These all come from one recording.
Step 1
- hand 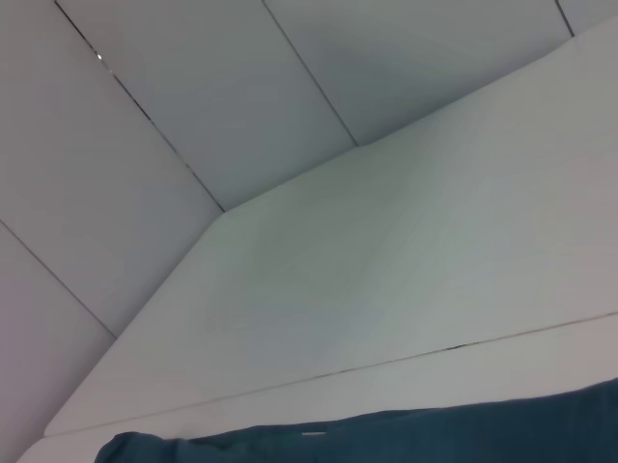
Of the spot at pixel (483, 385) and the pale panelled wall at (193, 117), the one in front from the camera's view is the spot at pixel (483, 385).
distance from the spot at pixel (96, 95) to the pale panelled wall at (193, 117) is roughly twenty centimetres
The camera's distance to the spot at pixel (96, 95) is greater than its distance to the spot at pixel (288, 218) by nineteen centimetres.
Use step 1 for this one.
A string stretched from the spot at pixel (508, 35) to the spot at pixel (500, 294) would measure fifty-four centimetres.
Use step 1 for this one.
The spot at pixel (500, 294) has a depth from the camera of forty-eight centimetres.
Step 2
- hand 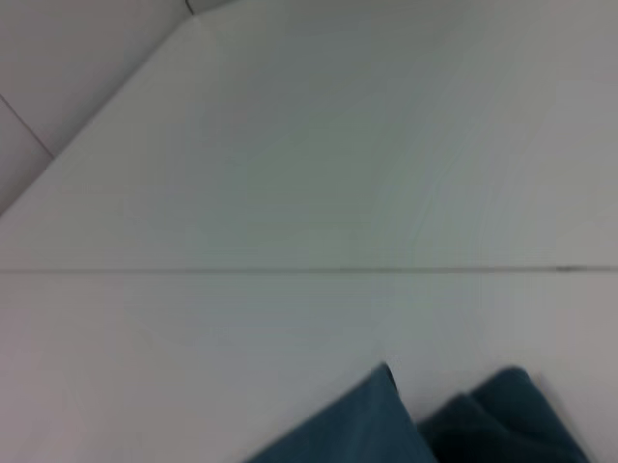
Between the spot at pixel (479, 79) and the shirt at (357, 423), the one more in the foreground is the shirt at (357, 423).
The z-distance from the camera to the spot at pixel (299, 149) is fifty-six centimetres.
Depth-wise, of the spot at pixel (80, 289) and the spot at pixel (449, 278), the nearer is the spot at pixel (449, 278).
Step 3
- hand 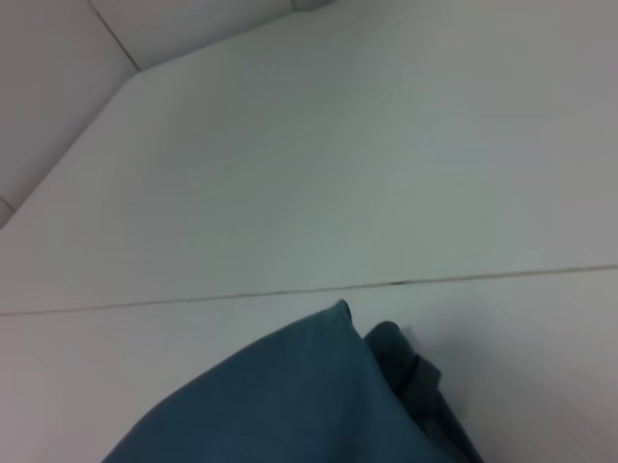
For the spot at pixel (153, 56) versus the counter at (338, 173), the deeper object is the spot at pixel (153, 56).
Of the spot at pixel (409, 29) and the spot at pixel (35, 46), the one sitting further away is the spot at pixel (35, 46).
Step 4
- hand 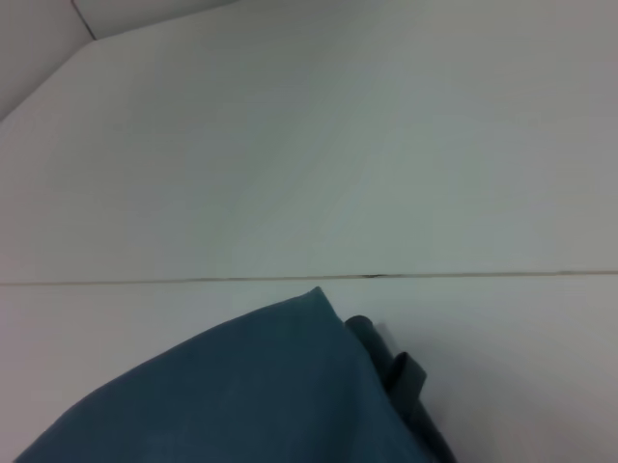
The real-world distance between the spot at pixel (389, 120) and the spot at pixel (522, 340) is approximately twenty-seven centimetres.
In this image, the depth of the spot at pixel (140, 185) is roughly sixty centimetres.
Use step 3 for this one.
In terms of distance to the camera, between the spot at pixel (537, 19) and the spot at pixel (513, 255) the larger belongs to the spot at pixel (537, 19).
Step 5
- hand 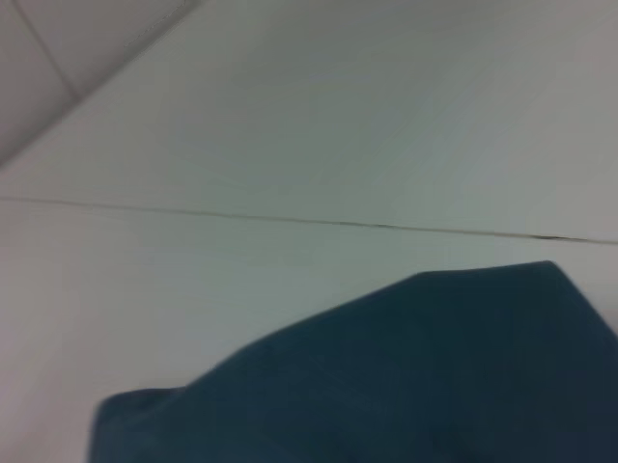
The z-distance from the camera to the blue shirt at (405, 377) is thirty centimetres.
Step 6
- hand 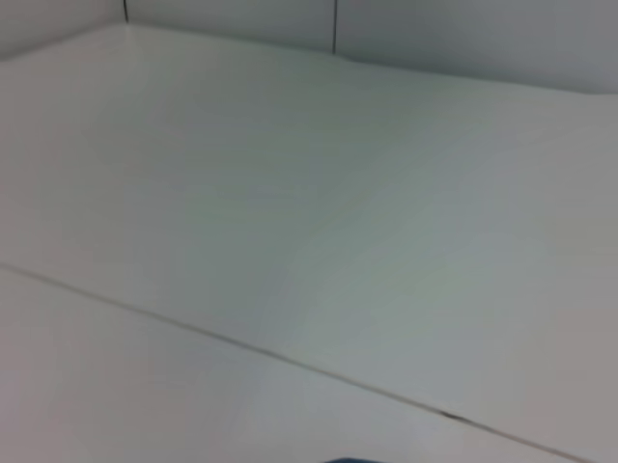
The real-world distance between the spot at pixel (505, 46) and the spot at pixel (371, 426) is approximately sixty-two centimetres.
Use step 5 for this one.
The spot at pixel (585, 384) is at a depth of twenty-seven centimetres.
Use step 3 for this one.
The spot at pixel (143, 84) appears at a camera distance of one hundred eleven centimetres.
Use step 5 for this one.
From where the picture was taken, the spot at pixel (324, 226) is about forty-three centimetres away.
